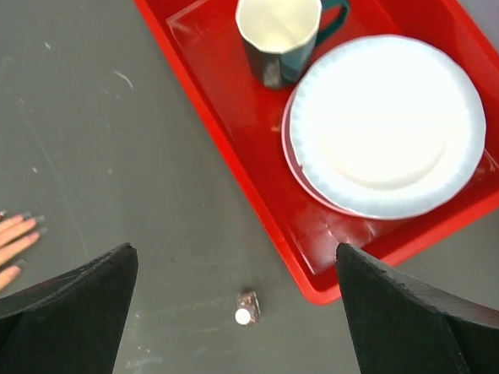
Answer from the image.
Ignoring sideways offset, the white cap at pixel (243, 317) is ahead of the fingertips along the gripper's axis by 0.05 meters.
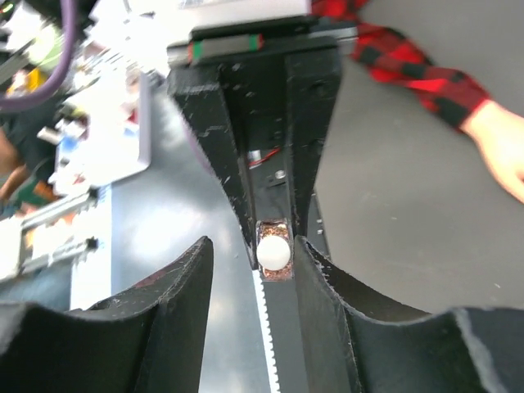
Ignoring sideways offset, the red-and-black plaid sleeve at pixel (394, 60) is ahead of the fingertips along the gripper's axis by 0.37 meters.
